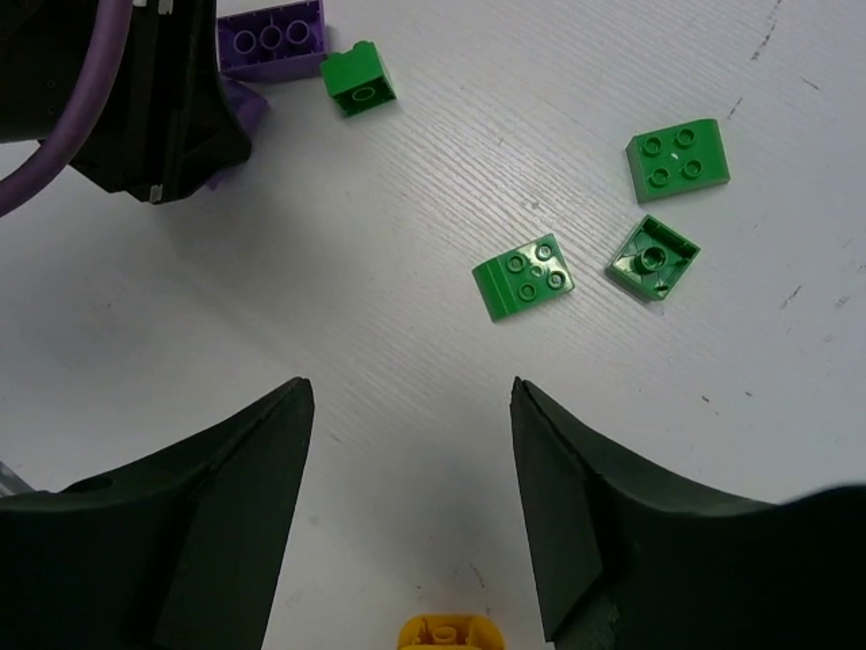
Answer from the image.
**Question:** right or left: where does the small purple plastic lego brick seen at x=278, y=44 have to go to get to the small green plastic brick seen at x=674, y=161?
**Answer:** Right

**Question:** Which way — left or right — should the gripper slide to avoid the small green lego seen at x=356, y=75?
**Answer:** Right

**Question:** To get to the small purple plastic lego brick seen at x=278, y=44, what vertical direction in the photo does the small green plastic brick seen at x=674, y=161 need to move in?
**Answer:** Up

